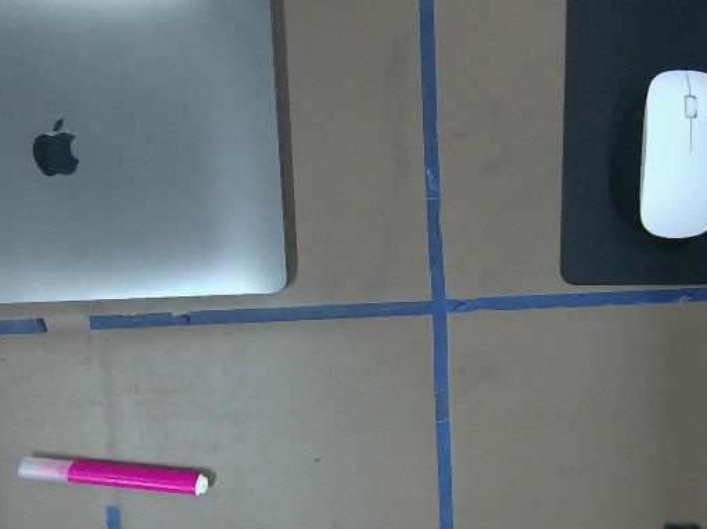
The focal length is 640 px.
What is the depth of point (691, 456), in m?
0.48
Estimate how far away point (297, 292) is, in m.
0.46
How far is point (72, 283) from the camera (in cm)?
44.9
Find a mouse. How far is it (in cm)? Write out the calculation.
Position in the image: (686, 122)
Endpoints: (685, 69), (685, 237)
Size in the image = 237 - 69 = 168 px
Actual size ≈ 11.3 cm
Depth = focal length * actual size / size in the image = 640 * 11.3 / 168 = 43.0 cm
